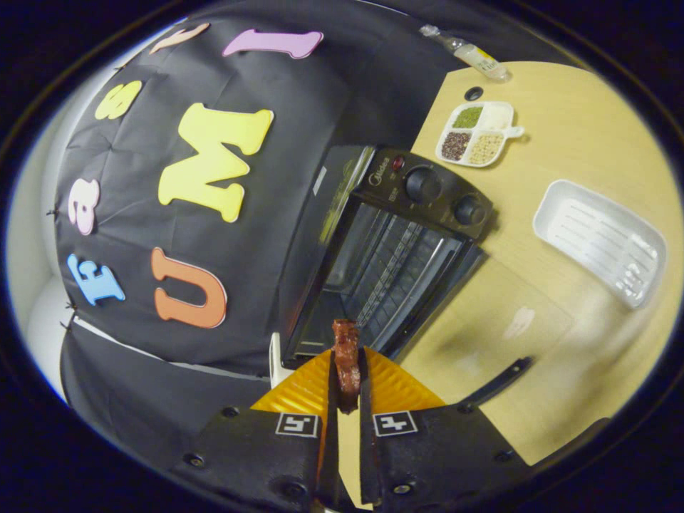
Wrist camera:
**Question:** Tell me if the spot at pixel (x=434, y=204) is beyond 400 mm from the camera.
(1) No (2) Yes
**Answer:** (1) No

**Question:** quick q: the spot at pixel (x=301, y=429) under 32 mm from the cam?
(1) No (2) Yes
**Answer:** (1) No

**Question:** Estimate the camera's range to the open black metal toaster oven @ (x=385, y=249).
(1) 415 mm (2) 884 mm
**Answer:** (1) 415 mm

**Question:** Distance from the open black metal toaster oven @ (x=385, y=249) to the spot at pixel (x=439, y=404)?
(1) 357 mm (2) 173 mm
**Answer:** (1) 357 mm

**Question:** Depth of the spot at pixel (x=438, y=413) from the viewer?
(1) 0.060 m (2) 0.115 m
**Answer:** (1) 0.060 m

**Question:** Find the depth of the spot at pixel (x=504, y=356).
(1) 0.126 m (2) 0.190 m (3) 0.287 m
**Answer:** (2) 0.190 m

